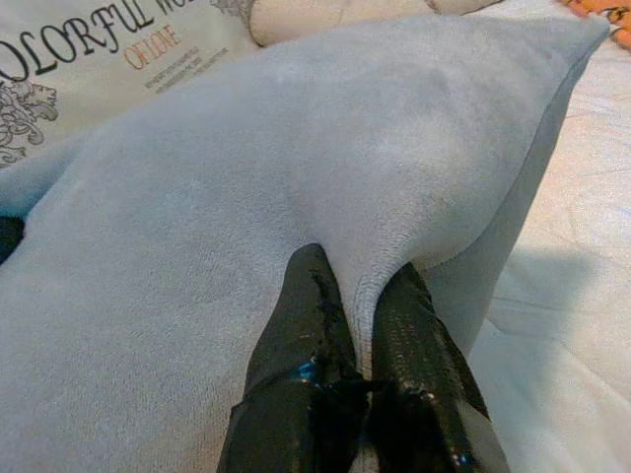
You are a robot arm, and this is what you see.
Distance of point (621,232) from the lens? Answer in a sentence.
I'd estimate 34.8 cm.
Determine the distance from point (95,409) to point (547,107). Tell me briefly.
Somewhere around 18.3 cm.
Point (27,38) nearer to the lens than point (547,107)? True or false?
false
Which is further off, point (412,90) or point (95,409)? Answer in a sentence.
Point (412,90) is further away.
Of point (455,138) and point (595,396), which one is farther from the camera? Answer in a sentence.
The farther one is point (595,396).
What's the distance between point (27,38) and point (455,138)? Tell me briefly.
About 68.2 cm apart.
